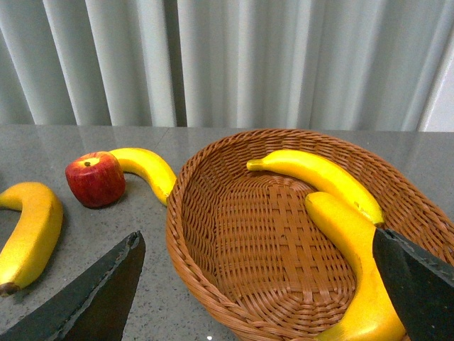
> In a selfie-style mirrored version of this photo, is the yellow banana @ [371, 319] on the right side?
No
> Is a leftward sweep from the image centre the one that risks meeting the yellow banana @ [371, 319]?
No
